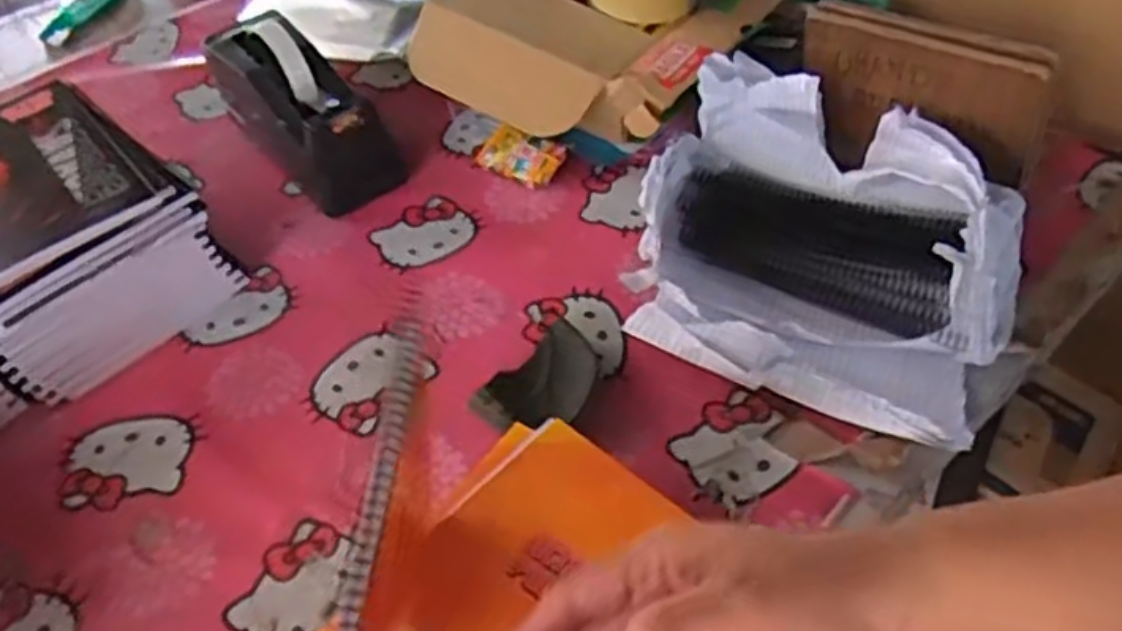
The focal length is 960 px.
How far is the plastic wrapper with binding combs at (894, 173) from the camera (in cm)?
68.6
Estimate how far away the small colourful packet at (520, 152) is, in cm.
83.6
